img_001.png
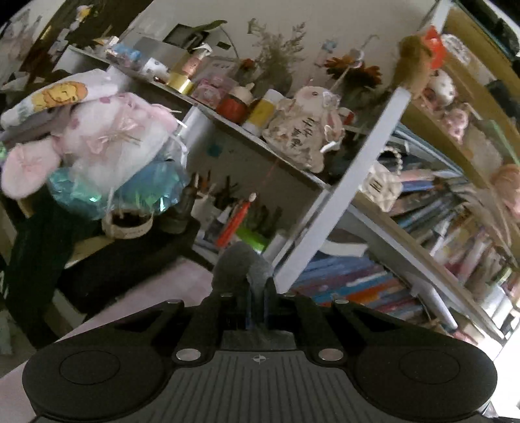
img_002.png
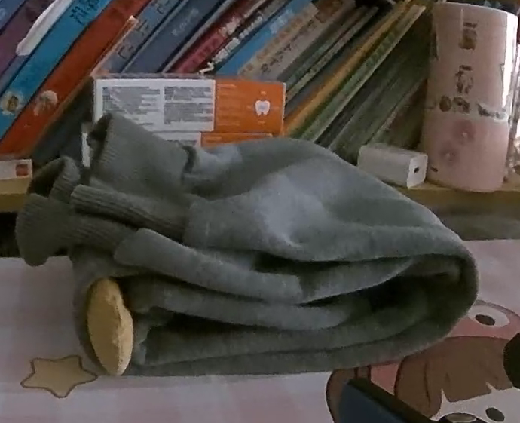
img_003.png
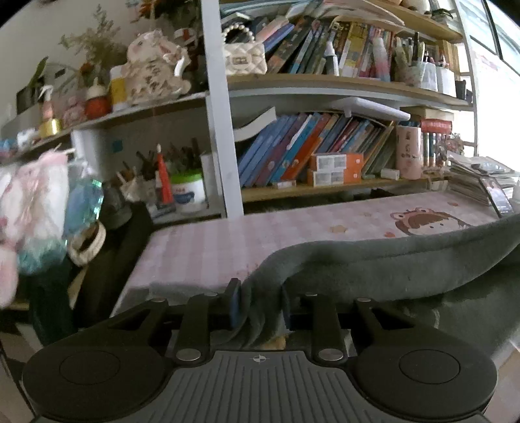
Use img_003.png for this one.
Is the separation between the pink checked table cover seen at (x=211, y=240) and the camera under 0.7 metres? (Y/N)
Y
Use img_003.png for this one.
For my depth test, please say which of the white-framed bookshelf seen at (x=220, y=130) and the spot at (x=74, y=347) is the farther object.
white-framed bookshelf seen at (x=220, y=130)
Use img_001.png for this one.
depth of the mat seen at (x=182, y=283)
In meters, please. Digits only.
0.41
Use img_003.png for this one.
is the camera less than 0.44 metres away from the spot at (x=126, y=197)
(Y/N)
N
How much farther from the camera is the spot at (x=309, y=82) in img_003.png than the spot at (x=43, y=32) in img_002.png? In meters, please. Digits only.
0.12
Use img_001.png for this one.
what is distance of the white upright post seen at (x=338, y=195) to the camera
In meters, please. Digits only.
0.48
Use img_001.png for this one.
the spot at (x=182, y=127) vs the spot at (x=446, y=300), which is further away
spot at (x=446, y=300)
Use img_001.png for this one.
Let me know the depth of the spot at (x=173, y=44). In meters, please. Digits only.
0.73
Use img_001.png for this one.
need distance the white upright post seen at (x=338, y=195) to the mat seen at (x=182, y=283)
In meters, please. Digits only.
0.35
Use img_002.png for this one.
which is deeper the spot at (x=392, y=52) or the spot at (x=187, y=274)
spot at (x=392, y=52)
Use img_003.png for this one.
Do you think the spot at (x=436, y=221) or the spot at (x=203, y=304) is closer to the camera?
spot at (x=203, y=304)
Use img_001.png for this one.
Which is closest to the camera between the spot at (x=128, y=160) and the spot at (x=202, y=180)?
spot at (x=128, y=160)
